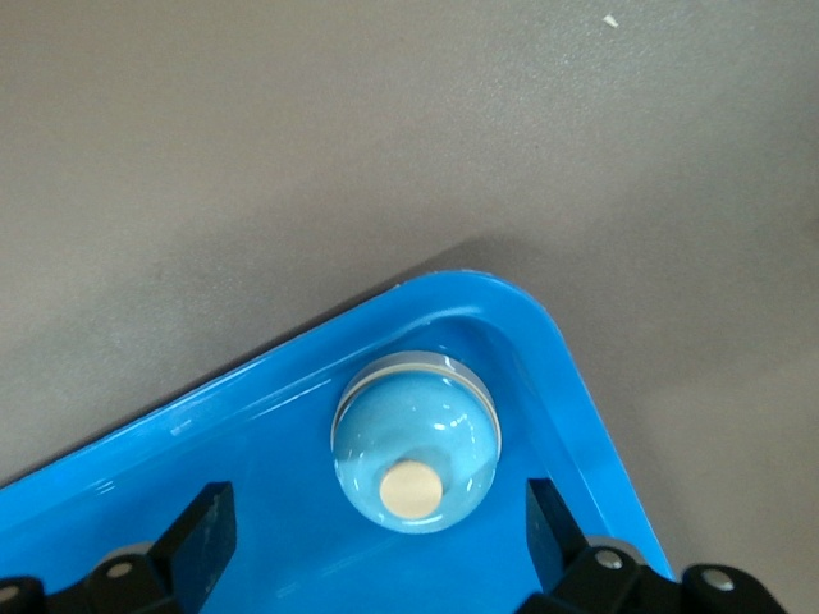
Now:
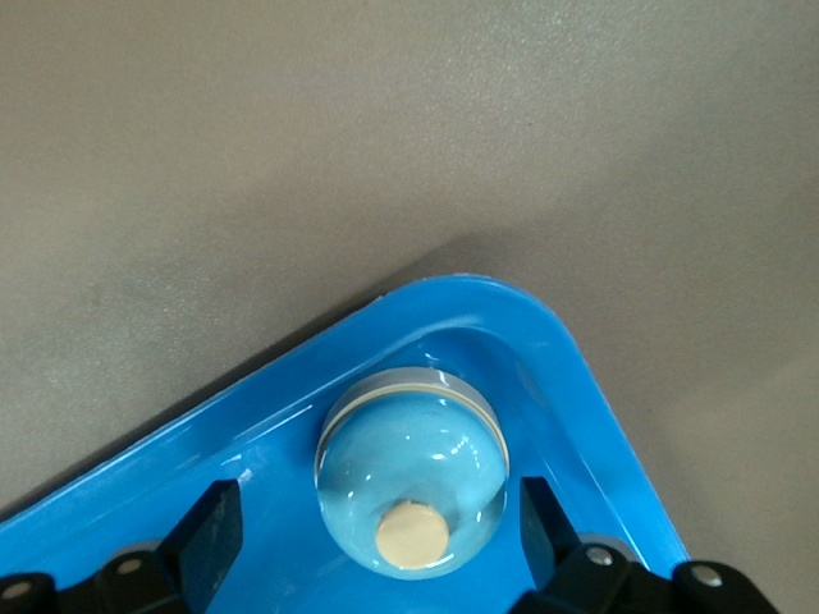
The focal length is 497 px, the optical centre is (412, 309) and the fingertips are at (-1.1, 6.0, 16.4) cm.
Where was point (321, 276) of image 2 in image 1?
[349, 267]
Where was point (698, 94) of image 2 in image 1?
[685, 129]
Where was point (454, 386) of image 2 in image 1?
[457, 370]
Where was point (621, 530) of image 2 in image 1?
[594, 506]
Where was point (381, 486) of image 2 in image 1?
[388, 447]
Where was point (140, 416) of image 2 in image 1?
[185, 377]
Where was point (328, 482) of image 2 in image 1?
[342, 443]
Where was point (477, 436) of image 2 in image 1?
[475, 414]
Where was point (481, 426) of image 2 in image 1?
[478, 406]
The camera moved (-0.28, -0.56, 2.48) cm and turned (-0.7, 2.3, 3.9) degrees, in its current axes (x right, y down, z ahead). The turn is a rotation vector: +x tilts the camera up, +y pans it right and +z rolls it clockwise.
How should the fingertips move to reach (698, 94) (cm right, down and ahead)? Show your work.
In image 1: (685, 129)
Lens distortion: small
Corrected for the turn = (685, 129) rotated by (0.7, -2.3, -3.9) degrees = (648, 109)
Disparity in x = 648 - 698 = -50 px
Pixels from centre = 648 - 412 = 236 px
Depth = (focal length · move right - pixels from centre · move ahead) / disparity = (497 · (-0.28) - 236 · 2.48) / (-50) = (-139.16 - 585.28) / (-50) = -724.44 / (-50) = 14.5 cm
Right of the camera = (x - centre x) · depth / focal length = (698 - 412) · 14.5 / 497 = 8.3 cm
Down from the camera = (y - centre y) · depth / focal length = (94 - 309) · 14.5 / 497 = -6.3 cm
From the fingertips = (right, down, depth) - fingertips = (8.3, -6.3, 14.5) - (-1.1, 6.0, 16.4) = (9.4, -12.3, -1.9) cm
If I closed now, would that point be between the fingertips? no
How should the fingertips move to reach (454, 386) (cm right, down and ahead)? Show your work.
In image 1: (457, 370)
Lens distortion: small
Corrected for the turn = (457, 370) rotated by (0.7, -2.3, -3.9) degrees = (441, 361)
Disparity in y = 361 - 386 = -25 px
Pixels from centre = 361 - 309 = 52 px
Depth = (focal length · move down - pixels from centre · move ahead) / disparity = (497 · (-0.56) - 52 · 2.48) / (-25) = (-278.32 - 128.96) / (-25) = -407.28 / (-25) = 16.3 cm
Right of the camera = (x - centre x) · depth / focal length = (454 - 412) · 16.3 / 497 = 1.4 cm
Down from the camera = (y - centre y) · depth / focal length = (386 - 309) · 16.3 / 497 = 2.5 cm
From the fingertips = (right, down, depth) - fingertips = (1.4, 2.5, 16.3) - (-1.1, 6.0, 16.4) = (2.5, -3.5, -0.1) cm
If I closed now, would that point be between the fingertips? no
